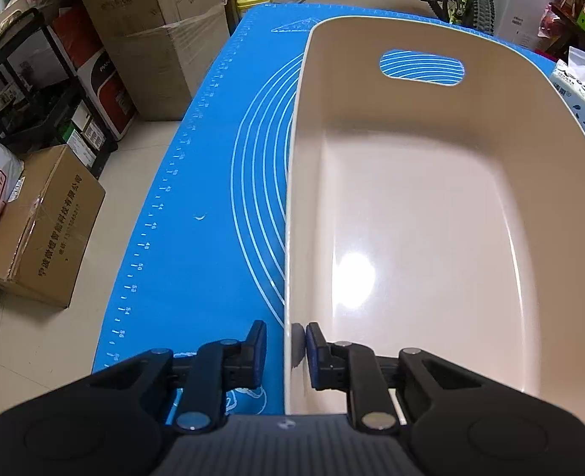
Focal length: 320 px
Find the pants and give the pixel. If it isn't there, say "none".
none
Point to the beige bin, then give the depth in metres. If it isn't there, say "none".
x=435, y=239, 0.246 m
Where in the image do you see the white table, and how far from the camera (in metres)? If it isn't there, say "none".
none
